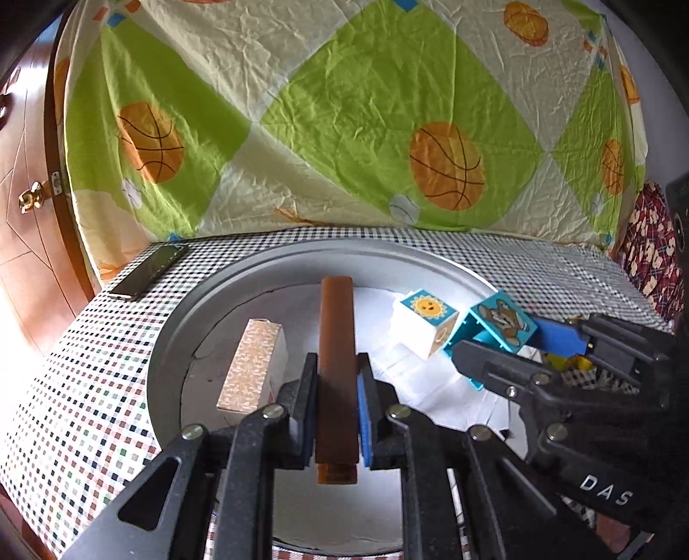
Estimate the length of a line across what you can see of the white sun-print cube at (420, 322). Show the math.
Actual size ≈ 4.3 cm
Opposite edges: (405, 345), (438, 298)
Size in the image = √((438 - 405)² + (345 - 298)²) = 57 px
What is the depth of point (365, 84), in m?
0.298
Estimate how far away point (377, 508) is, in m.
0.117
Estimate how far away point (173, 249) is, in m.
0.395
